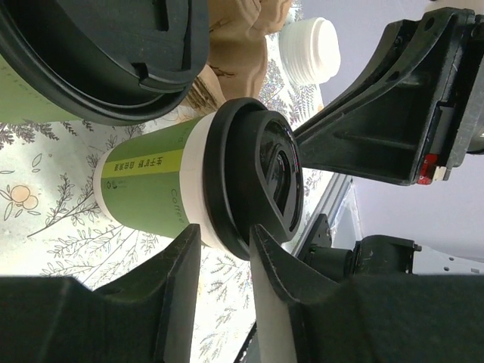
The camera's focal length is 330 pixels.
<question>If the black plastic lid at (110, 56) were pushed toward the left edge of the photo, would it get horizontally farther from the cup at (208, 173)?</question>
<answer>Yes.</answer>
<question>Someone faces the lens and wants the cup at (208, 173). Starting from the black plastic lid at (110, 56), which way should they reach, their right or left?</question>
<answer>Left.</answer>
<question>Does a band rising from the image's bottom edge touch the cup at (208, 173) before it touches the black plastic lid at (110, 56)?</question>
<answer>Yes.</answer>
